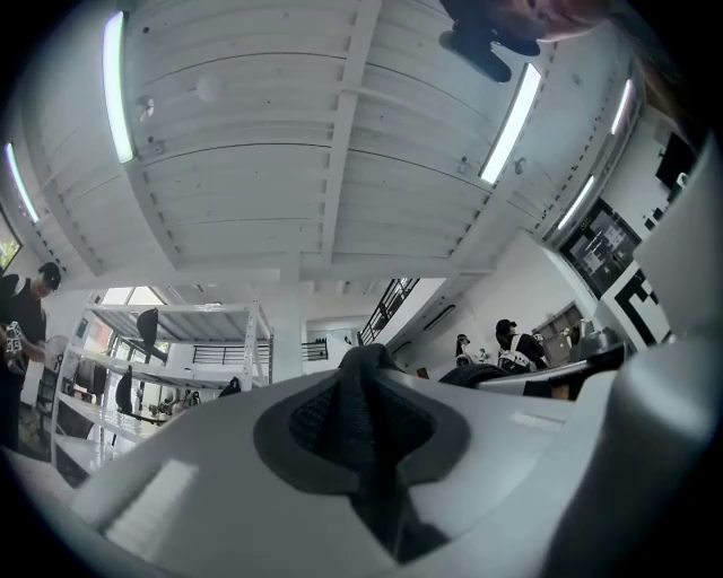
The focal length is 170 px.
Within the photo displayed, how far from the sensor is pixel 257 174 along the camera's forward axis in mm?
1185

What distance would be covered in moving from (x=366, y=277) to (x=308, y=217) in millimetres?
1032

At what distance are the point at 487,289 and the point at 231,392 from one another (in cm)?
424.6

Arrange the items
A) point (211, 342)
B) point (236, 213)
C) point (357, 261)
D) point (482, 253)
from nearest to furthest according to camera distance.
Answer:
point (211, 342) → point (236, 213) → point (357, 261) → point (482, 253)

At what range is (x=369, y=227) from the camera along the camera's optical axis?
192.1 centimetres

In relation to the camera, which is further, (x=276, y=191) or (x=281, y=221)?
(x=281, y=221)

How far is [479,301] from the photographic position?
3.35 metres

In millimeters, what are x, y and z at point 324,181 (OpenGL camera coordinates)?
(-302, 962, -1389)

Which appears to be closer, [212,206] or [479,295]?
[212,206]

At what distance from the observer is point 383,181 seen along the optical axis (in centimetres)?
149.0

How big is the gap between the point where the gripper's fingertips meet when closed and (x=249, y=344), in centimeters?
95.3

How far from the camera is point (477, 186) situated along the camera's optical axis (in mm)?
1631

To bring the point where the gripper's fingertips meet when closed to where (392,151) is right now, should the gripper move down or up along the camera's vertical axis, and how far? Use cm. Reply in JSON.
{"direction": "up", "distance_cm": 125.7}

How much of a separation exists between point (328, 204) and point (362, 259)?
89.3cm

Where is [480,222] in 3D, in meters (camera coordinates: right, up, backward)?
(1.740, 0.906, -2.025)

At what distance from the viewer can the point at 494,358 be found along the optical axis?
2913mm

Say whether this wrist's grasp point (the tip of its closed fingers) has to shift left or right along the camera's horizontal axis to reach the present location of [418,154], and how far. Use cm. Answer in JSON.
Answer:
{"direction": "right", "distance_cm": 55.6}

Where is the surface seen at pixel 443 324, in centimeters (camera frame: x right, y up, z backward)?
(238.2, -106.3, -439.5)

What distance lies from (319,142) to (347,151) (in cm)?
24.8

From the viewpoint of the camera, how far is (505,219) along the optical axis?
2.10 m

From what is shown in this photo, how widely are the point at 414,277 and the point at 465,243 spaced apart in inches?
39.02

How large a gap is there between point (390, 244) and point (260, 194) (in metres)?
1.60

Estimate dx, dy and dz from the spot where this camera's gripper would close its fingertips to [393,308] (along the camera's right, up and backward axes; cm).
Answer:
(109.0, -63.1, -503.3)

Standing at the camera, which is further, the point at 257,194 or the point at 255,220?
the point at 255,220

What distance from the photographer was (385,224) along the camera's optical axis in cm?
191.7

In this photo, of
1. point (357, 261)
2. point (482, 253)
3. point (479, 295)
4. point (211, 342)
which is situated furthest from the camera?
point (479, 295)

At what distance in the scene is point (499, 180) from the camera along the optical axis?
152.8 cm
